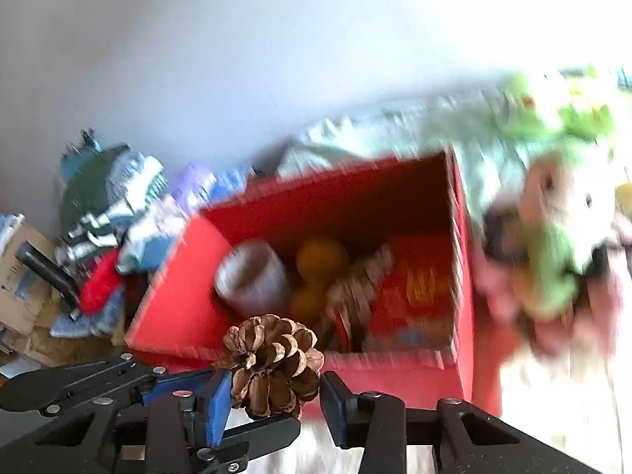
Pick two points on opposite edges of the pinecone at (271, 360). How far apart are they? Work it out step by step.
Real size ~ 4.2 cm
Edges: (255, 416), (283, 319)
Size in the image = sqrt((283 - 255)**2 + (416 - 319)**2) = 101 px
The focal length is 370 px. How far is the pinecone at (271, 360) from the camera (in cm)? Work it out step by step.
Depth = focal length * real size / size in the image = 370 * 4.2 / 101 = 15.4 cm
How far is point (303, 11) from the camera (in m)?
0.493
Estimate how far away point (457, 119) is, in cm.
46.8
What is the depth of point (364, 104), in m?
0.617
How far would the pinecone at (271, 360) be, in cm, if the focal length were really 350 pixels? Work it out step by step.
Depth = focal length * real size / size in the image = 350 * 4.2 / 101 = 14.6 cm
